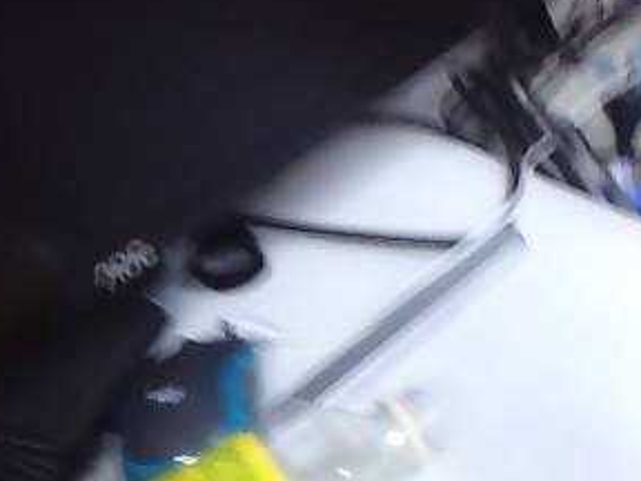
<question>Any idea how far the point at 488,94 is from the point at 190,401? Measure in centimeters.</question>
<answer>30.1</answer>
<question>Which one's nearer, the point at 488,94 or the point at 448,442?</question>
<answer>point at 448,442</answer>
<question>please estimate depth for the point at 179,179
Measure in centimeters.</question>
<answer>41.9</answer>
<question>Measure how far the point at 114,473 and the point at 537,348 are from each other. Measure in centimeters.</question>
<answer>19.6</answer>
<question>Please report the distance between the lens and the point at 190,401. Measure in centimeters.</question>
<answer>42.0</answer>
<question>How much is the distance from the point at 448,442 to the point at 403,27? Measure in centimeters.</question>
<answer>18.6</answer>
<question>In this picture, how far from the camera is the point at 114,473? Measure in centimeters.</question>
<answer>45.5</answer>
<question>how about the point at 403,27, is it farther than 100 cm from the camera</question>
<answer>No</answer>
